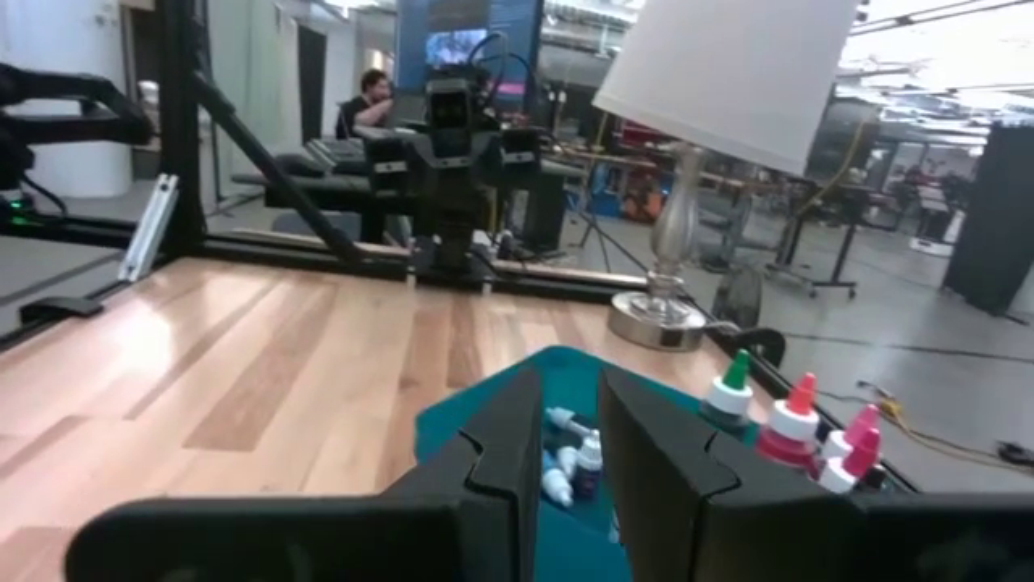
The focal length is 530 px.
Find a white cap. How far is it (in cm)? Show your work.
Pixel: (731, 398)
Edge pixels: (712, 391), (748, 404)
Size in pixels = √((748 − 712)² + (404 − 391)²) = 38 px
Physical size ≈ 2.4 cm
Depth = focal length × physical size ÷ size in pixels = 530 × 2.4 ÷ 38 = 33.5 cm
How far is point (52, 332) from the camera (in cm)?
46.9
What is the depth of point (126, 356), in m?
0.451
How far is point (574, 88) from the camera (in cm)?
430.0
